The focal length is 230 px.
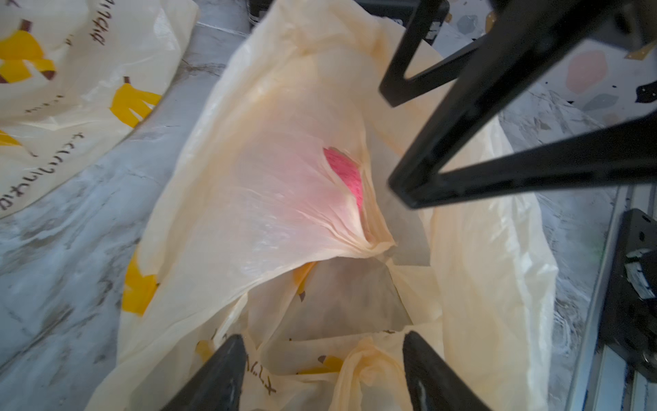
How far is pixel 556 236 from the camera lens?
0.27m

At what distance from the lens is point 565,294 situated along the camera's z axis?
0.791 feet

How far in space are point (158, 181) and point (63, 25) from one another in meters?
0.12

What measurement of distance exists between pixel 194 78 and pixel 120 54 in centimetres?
7.2

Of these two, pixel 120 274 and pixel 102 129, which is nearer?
pixel 120 274

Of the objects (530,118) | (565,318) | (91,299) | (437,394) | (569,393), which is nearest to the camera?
(437,394)

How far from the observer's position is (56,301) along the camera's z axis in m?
0.17

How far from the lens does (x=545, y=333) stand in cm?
9.9

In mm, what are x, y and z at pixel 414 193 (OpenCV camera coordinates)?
(29, -6, 74)

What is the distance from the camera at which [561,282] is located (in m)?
0.25

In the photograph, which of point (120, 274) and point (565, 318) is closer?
point (120, 274)

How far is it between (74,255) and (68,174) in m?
0.07

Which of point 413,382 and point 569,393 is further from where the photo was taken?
point 569,393

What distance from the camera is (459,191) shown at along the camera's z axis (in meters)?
0.07

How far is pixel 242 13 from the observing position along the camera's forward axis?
0.35 meters

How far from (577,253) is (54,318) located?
0.50 m

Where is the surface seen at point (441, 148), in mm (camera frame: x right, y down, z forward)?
(33, -17, 64)

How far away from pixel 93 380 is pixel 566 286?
1.389 ft

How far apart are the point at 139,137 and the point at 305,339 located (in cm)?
24.4

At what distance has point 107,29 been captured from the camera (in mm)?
201

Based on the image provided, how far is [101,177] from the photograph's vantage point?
0.683 ft

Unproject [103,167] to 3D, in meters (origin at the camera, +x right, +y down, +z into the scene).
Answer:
(-0.204, -0.039, 0.212)

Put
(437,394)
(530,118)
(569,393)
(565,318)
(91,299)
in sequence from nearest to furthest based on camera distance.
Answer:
(437,394)
(91,299)
(569,393)
(565,318)
(530,118)
